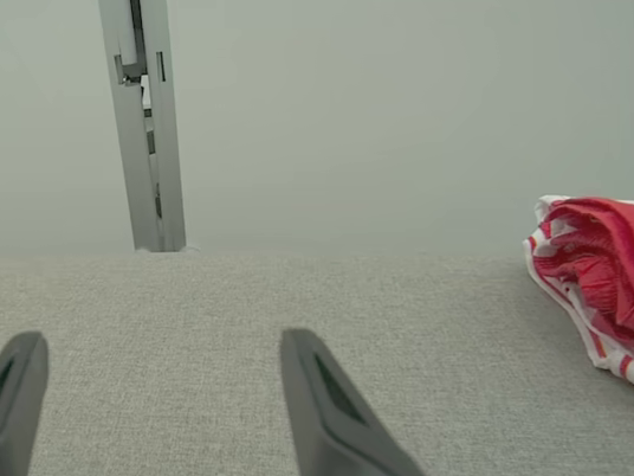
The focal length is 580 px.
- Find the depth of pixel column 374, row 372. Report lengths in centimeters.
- 33.7 centimeters.
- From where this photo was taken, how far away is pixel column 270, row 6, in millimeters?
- Roughly 730 millimeters.
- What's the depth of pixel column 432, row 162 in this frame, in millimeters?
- Roughly 815 millimeters.
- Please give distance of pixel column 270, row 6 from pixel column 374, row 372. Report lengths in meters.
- Around 0.530 meters, point to point.
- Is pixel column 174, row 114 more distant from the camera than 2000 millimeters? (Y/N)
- N.
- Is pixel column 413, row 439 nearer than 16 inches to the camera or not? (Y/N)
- Y.
